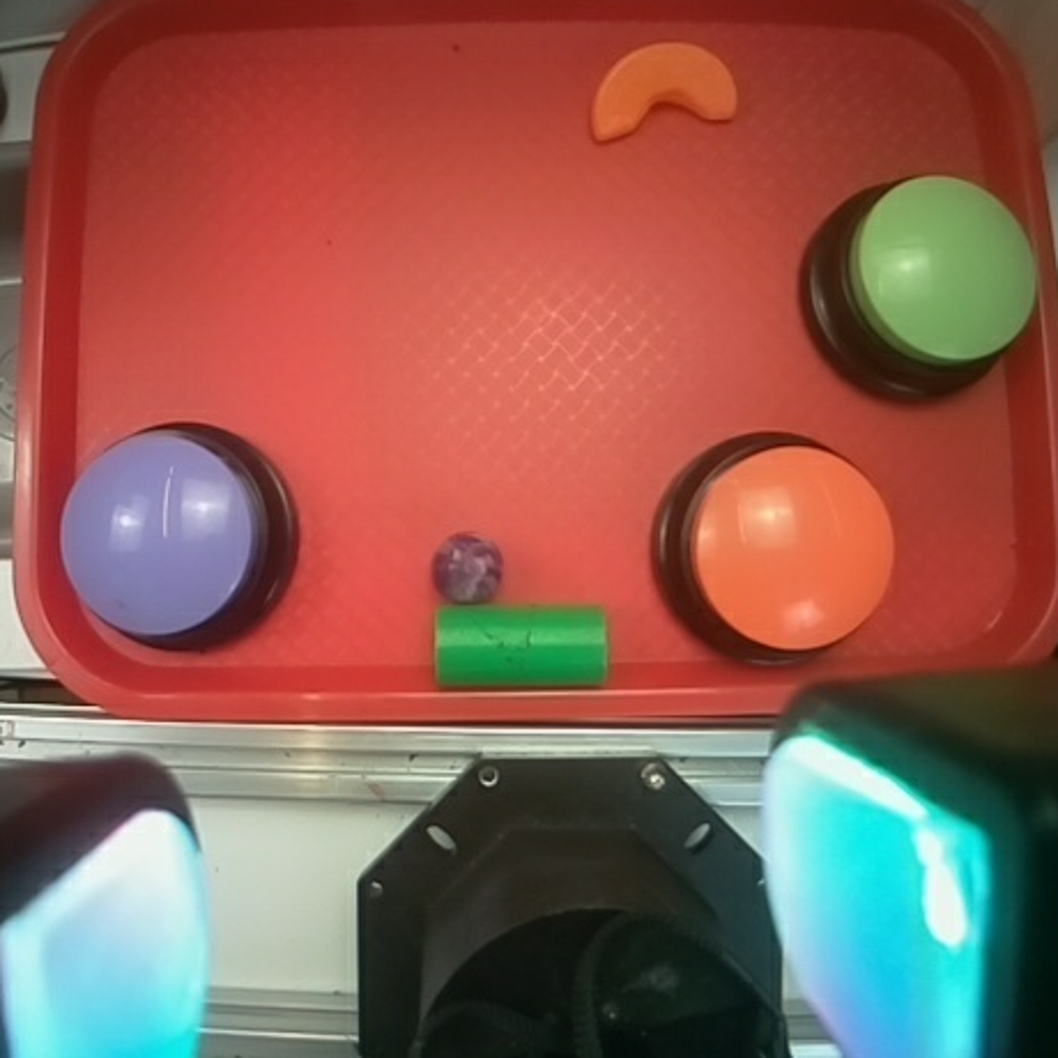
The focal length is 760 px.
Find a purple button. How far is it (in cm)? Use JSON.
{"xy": [162, 534], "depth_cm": 25.4}
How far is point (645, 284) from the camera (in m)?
0.300
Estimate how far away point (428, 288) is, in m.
0.299
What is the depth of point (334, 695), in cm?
27.5
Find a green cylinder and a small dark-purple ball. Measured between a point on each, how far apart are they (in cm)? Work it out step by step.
Green cylinder: at (518, 645), depth ≈ 26.3 cm
Small dark-purple ball: at (465, 566), depth ≈ 27.3 cm
Gap in the image plane ≈ 3.3 cm
Depth gap = 27.3 - 26.3 = 1.0 cm
Total distance = √(gap in the image plane² + depth gap²) = √(3.3² + 1.0²) = 3.4 cm
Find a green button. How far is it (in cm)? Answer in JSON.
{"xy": [939, 274], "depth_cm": 26.8}
